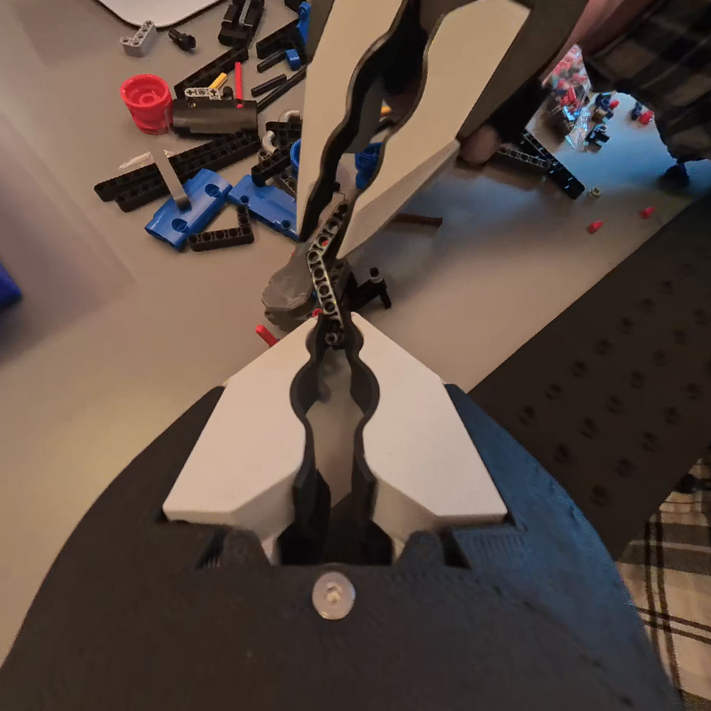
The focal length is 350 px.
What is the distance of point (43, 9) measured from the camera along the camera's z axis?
0.847ft

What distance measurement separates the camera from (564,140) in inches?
11.07

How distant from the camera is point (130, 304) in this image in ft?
0.638

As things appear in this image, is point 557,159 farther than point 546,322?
Yes

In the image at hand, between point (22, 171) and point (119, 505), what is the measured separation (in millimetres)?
270

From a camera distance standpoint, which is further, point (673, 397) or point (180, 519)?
point (673, 397)

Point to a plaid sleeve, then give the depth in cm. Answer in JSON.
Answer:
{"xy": [661, 52], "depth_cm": 18.8}

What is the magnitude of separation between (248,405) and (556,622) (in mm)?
71

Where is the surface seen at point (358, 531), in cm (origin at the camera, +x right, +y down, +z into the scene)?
(0.1, 8.1, 16.0)

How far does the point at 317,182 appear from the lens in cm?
14.3

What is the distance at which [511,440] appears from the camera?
0.264ft

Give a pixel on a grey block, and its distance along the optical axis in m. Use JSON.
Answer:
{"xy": [283, 289], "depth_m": 0.177}

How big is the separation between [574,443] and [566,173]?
0.195m

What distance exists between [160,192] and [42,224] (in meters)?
0.073

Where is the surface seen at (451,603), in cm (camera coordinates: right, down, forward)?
(1.3, 3.4, 4.9)

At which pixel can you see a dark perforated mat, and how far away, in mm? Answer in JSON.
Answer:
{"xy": [594, 343], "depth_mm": 203}

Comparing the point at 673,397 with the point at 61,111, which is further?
the point at 61,111

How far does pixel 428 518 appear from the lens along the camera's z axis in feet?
0.210

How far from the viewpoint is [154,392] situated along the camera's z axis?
0.595 feet

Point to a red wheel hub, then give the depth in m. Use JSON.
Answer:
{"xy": [145, 102], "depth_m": 0.225}

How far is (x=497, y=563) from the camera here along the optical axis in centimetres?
5.8
